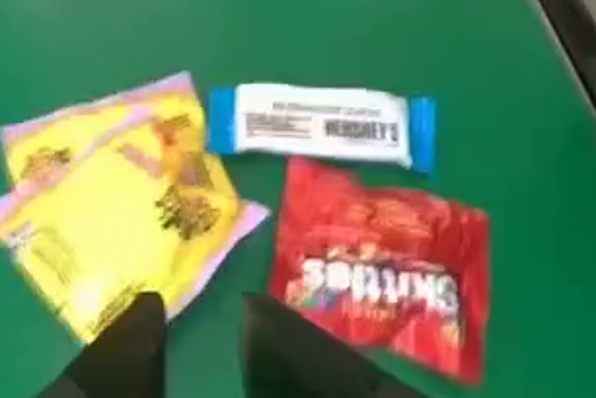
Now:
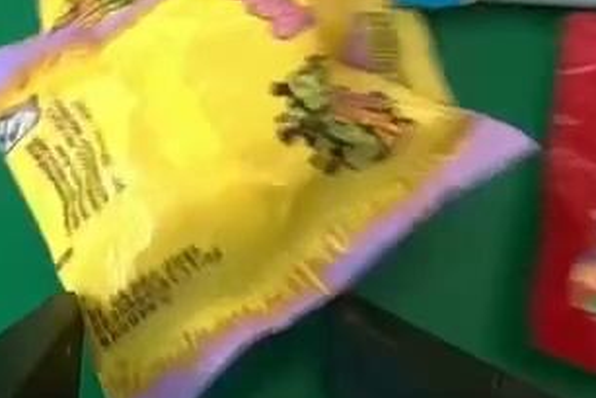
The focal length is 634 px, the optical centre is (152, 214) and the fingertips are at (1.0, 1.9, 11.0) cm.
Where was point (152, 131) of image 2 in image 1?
[96, 231]
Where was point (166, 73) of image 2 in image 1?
[96, 200]
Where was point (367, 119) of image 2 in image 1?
[200, 212]
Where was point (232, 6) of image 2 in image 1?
[124, 161]
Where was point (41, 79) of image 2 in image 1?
[28, 210]
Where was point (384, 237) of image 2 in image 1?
[214, 265]
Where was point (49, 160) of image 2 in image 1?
[45, 253]
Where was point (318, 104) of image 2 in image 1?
[176, 208]
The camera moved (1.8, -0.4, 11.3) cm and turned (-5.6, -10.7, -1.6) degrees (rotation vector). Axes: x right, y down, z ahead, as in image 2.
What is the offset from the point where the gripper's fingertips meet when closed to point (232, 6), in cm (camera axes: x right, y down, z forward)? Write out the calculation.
Same point in image 1: (124, 161)
Lens distortion: small
Without the rotation = (124, 161) rotated by (5.6, 10.7, 1.6) degrees = (246, 98)
Shift in y = 98 − 6 = 92 px
Pixels from centre = 98 − 214 = -116 px
Depth = (focal length × move down − pixels from centre × move ahead) / shift = (634 × (-0.4) − (-116) × 11.3) / 92 = (-253.6 − (-1310.8)) / 92 = 1057.2 / 92 = 11.5 cm
Right of the camera = (x − centre x) × depth / focal length = (232 − 152) × 11.5 / 634 = 1.5 cm
Down from the camera = (y − centre y) × depth / focal length = (6 − 214) × 11.5 / 634 = -3.8 cm
Offset = (right, down, depth) − fingertips = (1.5, -3.8, 11.5) − (1.0, 1.9, 11.0) = (0.5, -5.7, 0.5) cm
If I closed now, would that point be between the fingertips? no
